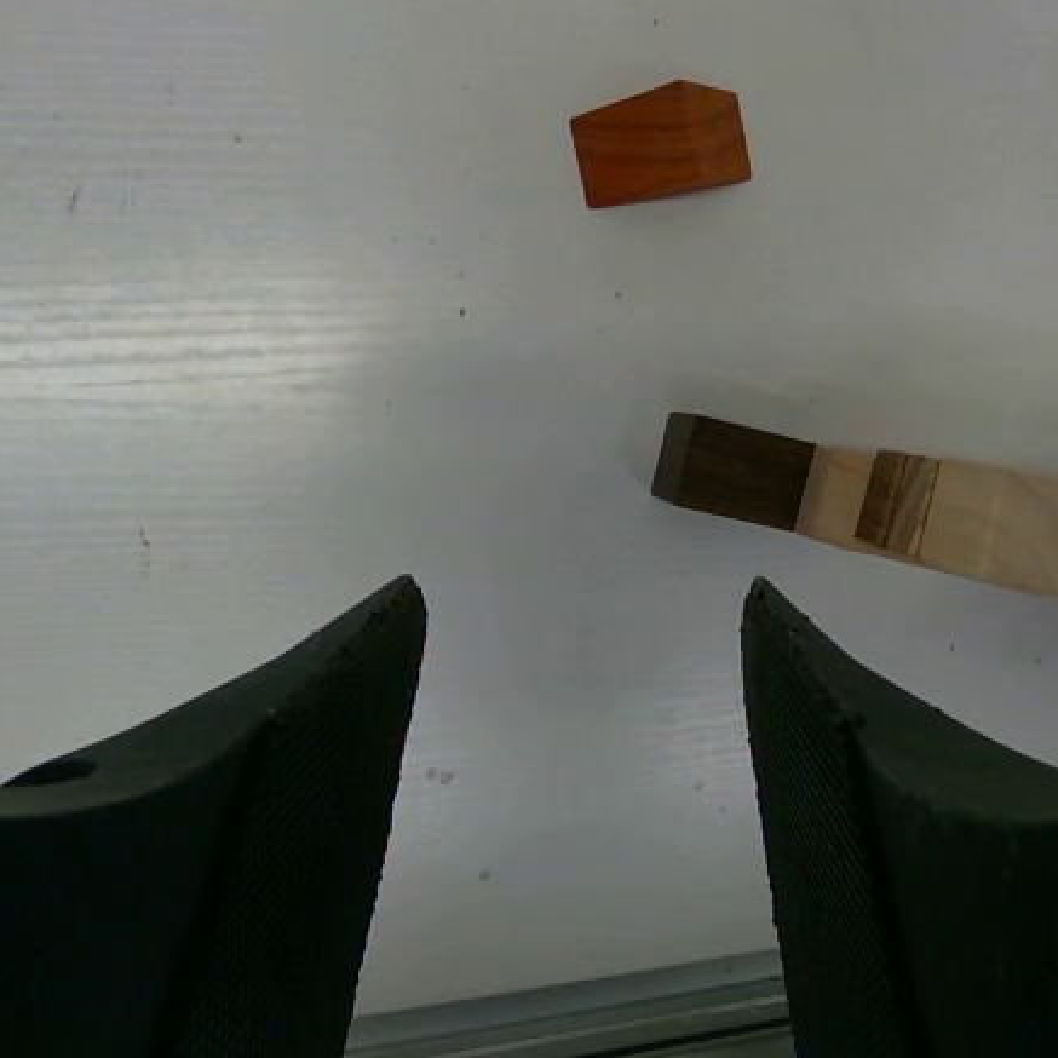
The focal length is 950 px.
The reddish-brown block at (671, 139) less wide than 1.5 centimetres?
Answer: Nope.
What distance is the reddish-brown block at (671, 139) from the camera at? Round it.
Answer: Somewhere near 29 centimetres.
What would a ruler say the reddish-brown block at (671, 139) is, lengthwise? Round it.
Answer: Roughly 6 centimetres.
